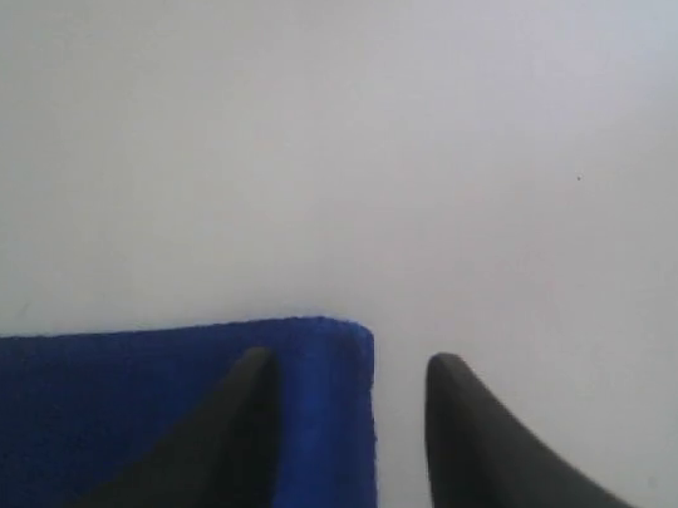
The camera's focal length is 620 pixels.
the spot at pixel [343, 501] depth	6.7 in
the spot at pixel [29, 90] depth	6.8 in
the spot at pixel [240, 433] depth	3.4 in
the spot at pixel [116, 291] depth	6.5 in
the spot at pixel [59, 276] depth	6.4 in
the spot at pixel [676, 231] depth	10.0 in
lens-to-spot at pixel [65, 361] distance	6.1 in
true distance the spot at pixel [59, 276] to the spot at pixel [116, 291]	0.6 in
